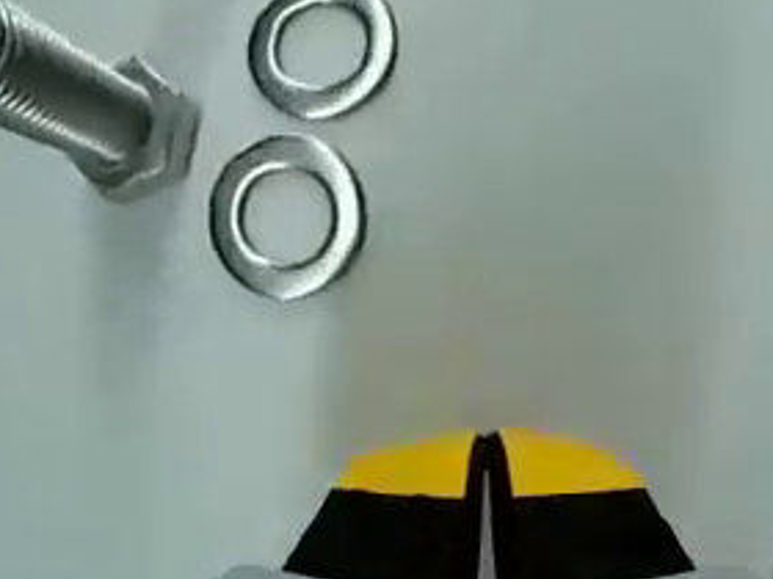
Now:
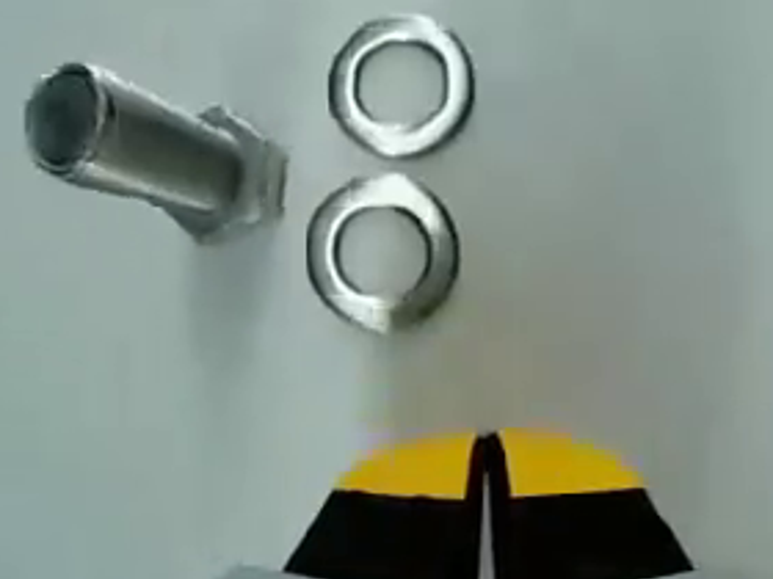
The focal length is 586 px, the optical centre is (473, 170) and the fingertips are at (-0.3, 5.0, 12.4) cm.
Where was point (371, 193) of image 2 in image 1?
[282, 154]
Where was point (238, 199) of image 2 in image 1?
[144, 152]
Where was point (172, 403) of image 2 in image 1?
[71, 363]
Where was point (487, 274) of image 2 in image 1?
[397, 244]
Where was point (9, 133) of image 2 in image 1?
out of view
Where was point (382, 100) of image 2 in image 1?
[302, 61]
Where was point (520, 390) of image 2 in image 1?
[432, 367]
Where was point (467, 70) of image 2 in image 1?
[393, 34]
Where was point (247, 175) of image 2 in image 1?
[155, 127]
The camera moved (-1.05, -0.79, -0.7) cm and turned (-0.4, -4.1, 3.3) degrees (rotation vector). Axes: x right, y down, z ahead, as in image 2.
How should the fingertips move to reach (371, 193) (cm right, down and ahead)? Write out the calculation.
Match in image 1: (282, 154)
Lens distortion: too large to triangulate
Estimated depth ~ 14.2 cm
Right of the camera = (x - centre x) * depth / focal length = (371 - 473) * 14.2 / 586 = -2.5 cm
Down from the camera = (y - centre y) * depth / focal length = (193 - 170) * 14.2 / 586 = 0.6 cm
From the fingertips = (right, down, depth) - fingertips = (-2.5, 0.6, 14.2) - (-0.3, 5.0, 12.4) = (-2.2, -4.4, 1.8) cm
Between the fingers? no
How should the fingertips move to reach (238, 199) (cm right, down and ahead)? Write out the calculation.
Match in image 1: (144, 152)
Lens distortion: too large to triangulate
Estimated depth ~ 13.4 cm
Right of the camera ~ -5.7 cm
Down from the camera ~ 0.7 cm
From the fingertips = (right, down, depth) - fingertips = (-5.7, 0.7, 13.4) - (-0.3, 5.0, 12.4) = (-5.4, -4.3, 1.0) cm
Between the fingers? no
